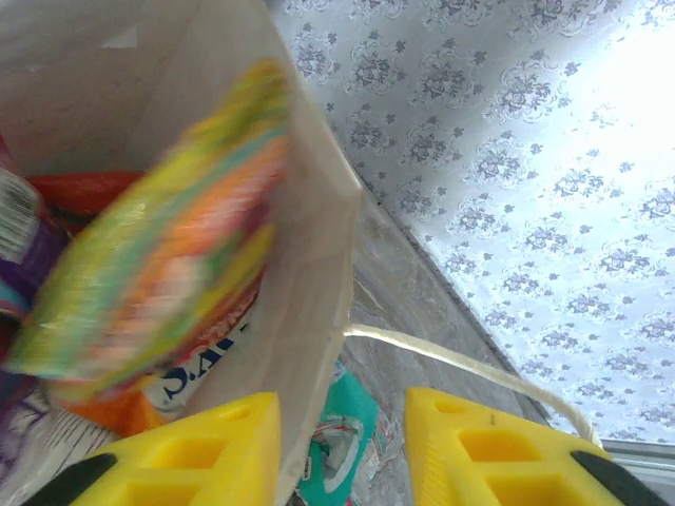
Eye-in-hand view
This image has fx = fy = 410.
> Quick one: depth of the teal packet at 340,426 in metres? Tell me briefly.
Maybe 0.39 meters.
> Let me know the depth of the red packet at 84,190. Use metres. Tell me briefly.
Looks like 0.22 meters.
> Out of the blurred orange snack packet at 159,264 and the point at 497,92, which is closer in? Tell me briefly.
The blurred orange snack packet at 159,264, I think.
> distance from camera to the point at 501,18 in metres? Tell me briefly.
Approximately 0.39 meters.
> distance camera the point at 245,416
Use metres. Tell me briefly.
The point at 245,416 sits about 0.08 meters away.
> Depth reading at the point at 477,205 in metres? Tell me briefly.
Depth: 0.53 meters.
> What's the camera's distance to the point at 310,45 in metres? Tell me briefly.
Roughly 0.50 meters from the viewpoint.
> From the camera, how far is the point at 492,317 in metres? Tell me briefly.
Somewhere near 0.64 meters.
